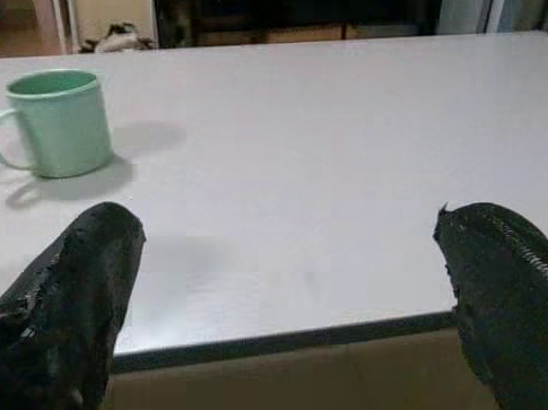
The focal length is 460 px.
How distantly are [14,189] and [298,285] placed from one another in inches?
10.32

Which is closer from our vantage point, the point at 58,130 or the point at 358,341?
the point at 358,341

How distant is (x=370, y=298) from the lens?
276mm

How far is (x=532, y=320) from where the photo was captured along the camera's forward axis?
0.233 ft

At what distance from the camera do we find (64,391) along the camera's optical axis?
64mm

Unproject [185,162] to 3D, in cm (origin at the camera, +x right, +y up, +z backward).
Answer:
(-8.2, 4.0, -42.4)

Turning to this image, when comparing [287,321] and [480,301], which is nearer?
[480,301]

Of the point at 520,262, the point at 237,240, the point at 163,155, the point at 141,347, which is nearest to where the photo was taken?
the point at 520,262

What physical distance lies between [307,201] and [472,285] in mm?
281

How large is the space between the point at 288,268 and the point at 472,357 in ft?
0.702

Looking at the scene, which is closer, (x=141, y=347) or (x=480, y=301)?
(x=480, y=301)

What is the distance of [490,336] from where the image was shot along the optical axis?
8.1cm

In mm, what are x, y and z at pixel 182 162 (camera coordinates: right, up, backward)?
(-85, 40, -424)

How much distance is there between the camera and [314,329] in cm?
25.7

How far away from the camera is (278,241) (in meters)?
0.324

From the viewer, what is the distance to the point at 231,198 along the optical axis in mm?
370

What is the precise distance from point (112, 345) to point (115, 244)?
0.018 m

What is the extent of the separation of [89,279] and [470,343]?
7.0cm

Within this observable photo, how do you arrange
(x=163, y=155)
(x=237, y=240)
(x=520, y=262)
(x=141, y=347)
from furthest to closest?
(x=163, y=155)
(x=237, y=240)
(x=141, y=347)
(x=520, y=262)

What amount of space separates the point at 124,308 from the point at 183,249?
0.229 metres

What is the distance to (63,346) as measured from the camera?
0.065 m

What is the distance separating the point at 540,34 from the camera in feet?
2.928

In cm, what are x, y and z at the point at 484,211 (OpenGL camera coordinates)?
(4.0, -0.1, -8.8)
